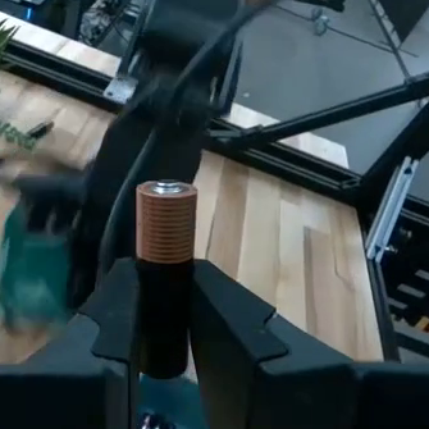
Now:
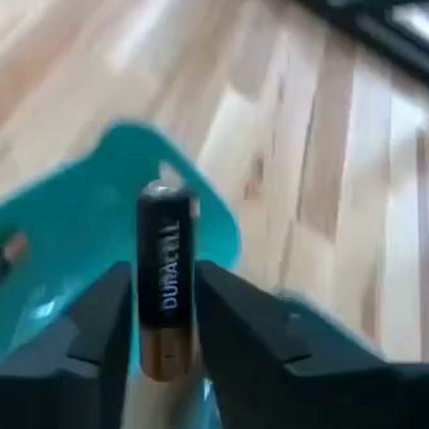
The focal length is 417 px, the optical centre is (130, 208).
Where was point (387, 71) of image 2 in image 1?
[276, 185]
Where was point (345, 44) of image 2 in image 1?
[238, 172]
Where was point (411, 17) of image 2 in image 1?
[287, 140]
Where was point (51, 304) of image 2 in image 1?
hidden
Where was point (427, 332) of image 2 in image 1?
hidden
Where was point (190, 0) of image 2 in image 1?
hidden
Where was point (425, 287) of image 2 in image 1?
hidden
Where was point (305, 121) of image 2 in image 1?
[205, 237]
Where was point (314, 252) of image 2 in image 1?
hidden
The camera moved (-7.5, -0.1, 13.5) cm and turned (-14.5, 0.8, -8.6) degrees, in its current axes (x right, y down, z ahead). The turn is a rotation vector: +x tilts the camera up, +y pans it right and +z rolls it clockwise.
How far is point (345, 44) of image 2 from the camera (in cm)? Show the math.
In image 1: (238, 172)
Lens distortion: small
With the camera's turn undone = (238, 172) rotated by (14.5, -0.8, 8.6) degrees = (250, 79)
Parallax in x = 250 − 345 = -95 px
Pixels from centre = 250 − 130 = 120 px
Depth = (focal length × move right − pixels from centre × move ahead) ÷ parallax = (417 × (-7.5) − 120 × 13.5) ÷ (-95) = (-3127.5 − 1620) ÷ (-95) = -4747.5 ÷ (-95) = 50.0 cm
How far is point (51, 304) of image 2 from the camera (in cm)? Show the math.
In image 1: hidden, so can't triangulate
Depth by eye ≈ 23.6 cm
